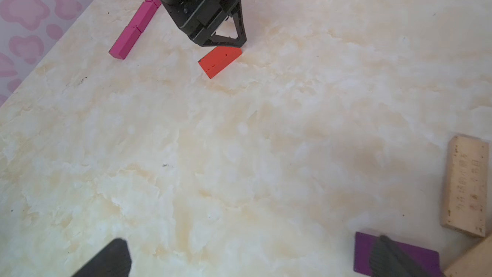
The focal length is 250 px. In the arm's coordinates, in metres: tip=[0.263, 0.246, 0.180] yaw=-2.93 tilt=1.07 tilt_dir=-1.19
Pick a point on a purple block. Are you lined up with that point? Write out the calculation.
Purple block: pixel (361, 253)
Spot straight below the gripper: (300, 271)
Gap right in the picture ≈ 0.055 m
Gap up in the picture ≈ 0.012 m
Picture right, in the arm's axes = (cos(yaw), sin(yaw)) = (cos(-2.93), sin(-2.93)) = (-0.978, -0.210)
Picture up, in the arm's axes = (-sin(yaw), cos(yaw)) = (0.210, -0.978)
Move = gap right · picture right + gap up · picture up = 0.055 · (-0.978, -0.210) + 0.012 · (0.210, -0.978) = (-0.051, -0.023) m
Target = tip + move = (0.263, 0.246) + (-0.051, -0.023) = (0.212, 0.223) m
Distance to move = √((-0.051)² + (-0.023)²) = 0.056 m
Lined up (within 0.02 m)? 0.056 ≥ 0.02, so no
